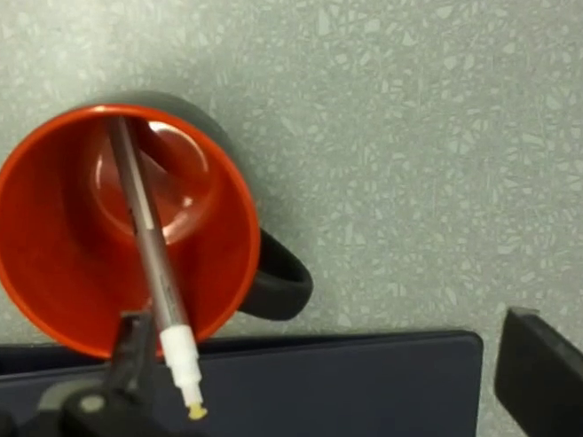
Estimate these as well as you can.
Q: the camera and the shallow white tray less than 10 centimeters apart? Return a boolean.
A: I don't see the shallow white tray anywhere in the frame.
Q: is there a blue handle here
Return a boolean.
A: False
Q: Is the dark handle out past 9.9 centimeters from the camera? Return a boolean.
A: True
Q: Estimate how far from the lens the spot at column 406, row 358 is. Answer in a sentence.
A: I'd say 31.2 centimeters.
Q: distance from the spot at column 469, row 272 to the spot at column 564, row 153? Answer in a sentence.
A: I'd say 6.3 centimeters.
